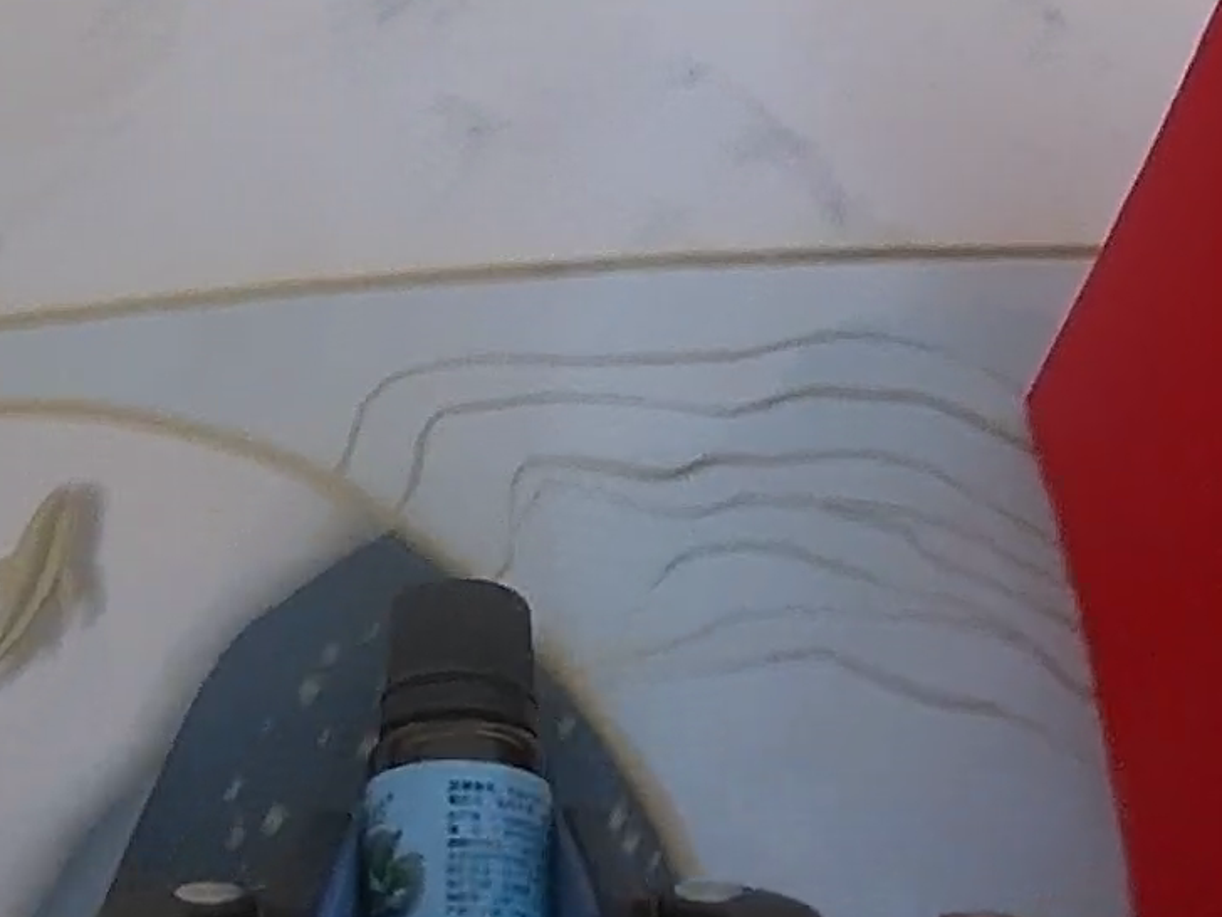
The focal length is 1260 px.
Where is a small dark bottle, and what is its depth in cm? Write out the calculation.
Pixel: (454, 822)
Endpoints: (360, 812), (553, 812)
Apparent size = 553 - 360 = 193 px
Real size ≈ 2.1 cm
Depth = focal length × real size / apparent size = 1260 × 2.1 / 193 = 13.7 cm
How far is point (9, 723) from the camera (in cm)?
18.6
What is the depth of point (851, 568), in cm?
19.7
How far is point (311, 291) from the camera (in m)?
0.229
